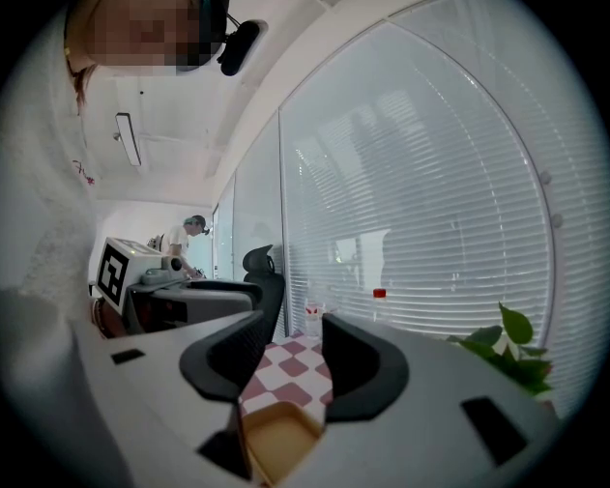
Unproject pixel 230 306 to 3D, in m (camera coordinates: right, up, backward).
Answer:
(-0.055, -0.047, -0.096)

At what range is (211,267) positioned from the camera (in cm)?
313.2

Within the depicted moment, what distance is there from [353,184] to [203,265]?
144.00 inches

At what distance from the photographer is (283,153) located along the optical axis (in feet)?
2.949

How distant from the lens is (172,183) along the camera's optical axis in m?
2.603

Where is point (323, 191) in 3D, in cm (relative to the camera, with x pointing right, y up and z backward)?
(8.6, 24.3, -65.6)

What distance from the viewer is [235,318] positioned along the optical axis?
0.281ft

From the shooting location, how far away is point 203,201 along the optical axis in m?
3.137

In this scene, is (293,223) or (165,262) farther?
(293,223)

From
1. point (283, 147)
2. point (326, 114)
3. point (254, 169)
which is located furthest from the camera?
point (254, 169)

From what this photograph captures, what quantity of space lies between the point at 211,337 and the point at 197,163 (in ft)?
12.969

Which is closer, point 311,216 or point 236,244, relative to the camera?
point 311,216

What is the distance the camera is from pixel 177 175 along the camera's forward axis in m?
2.663

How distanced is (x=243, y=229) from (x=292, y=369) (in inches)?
51.96

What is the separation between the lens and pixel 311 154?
2.320 feet

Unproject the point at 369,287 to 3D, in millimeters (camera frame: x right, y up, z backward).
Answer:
(233, -156, -491)

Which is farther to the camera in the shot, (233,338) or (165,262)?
(165,262)

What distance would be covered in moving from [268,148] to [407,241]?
3.950ft

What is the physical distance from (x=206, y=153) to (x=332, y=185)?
3.227 meters

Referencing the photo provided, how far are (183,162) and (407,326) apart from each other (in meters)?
4.191

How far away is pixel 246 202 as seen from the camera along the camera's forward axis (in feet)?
4.416

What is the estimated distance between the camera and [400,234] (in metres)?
0.417

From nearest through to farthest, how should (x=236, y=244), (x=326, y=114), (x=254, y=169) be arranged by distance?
(x=326, y=114)
(x=254, y=169)
(x=236, y=244)
